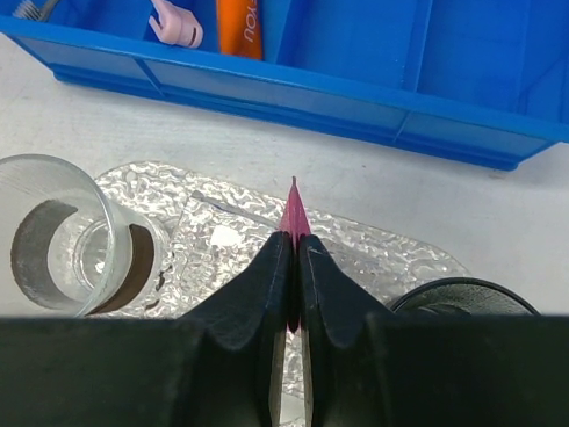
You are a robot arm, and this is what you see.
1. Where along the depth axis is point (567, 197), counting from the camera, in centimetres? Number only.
30.1
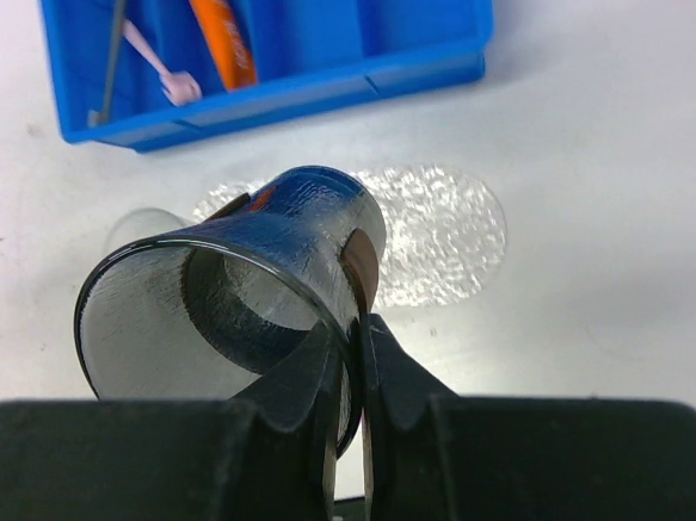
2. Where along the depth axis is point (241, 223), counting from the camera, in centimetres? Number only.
13.0
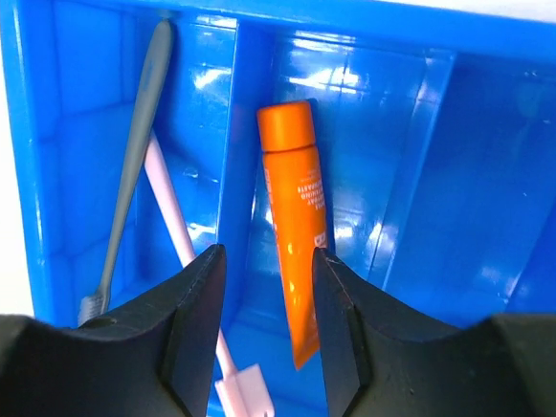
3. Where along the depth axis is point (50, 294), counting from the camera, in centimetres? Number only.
19.4
